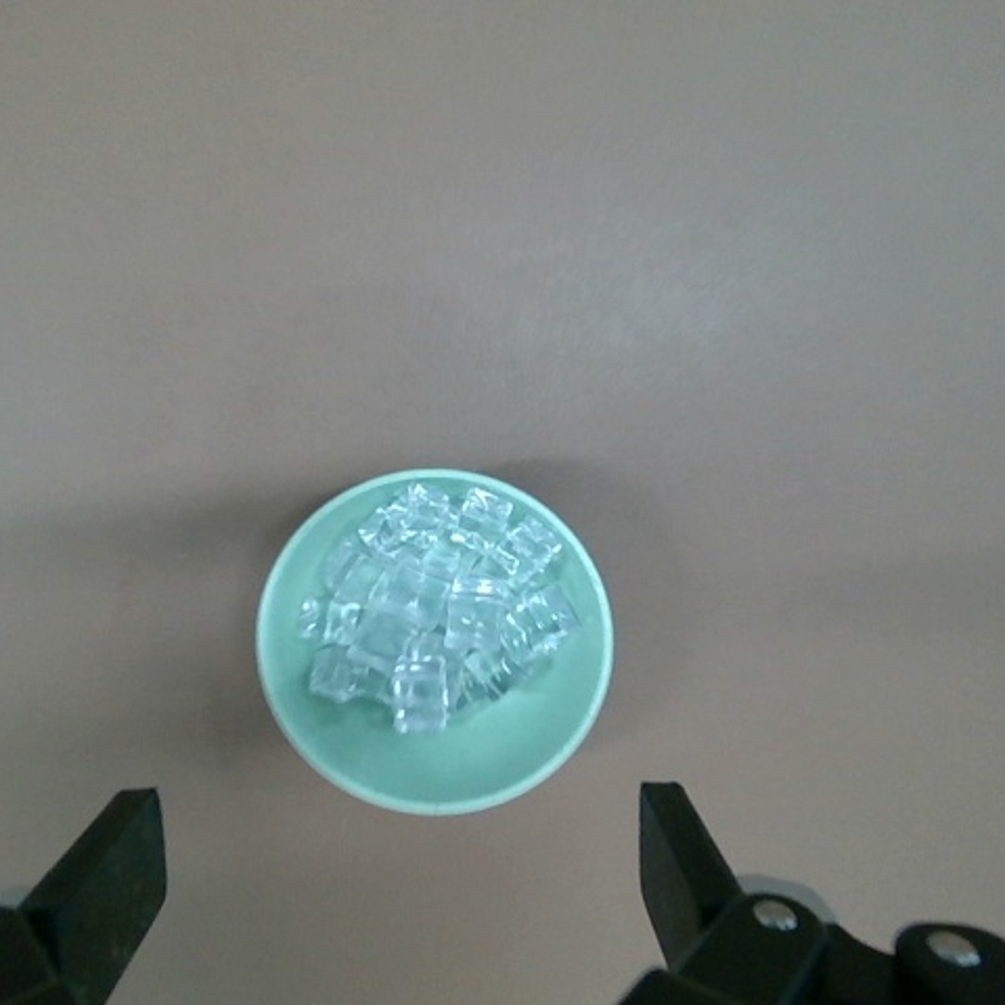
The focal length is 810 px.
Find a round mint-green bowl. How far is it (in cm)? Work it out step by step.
Pixel: (495, 752)
Edge pixels: (258, 641), (612, 641)
Size in the image = 612 − 258 = 354 px
Real size ≈ 13.4 cm
Depth = focal length × real size ÷ size in the image = 810 × 13.4 ÷ 354 = 30.7 cm
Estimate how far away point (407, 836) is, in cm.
37.5
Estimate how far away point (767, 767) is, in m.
0.364
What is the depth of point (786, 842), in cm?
36.9
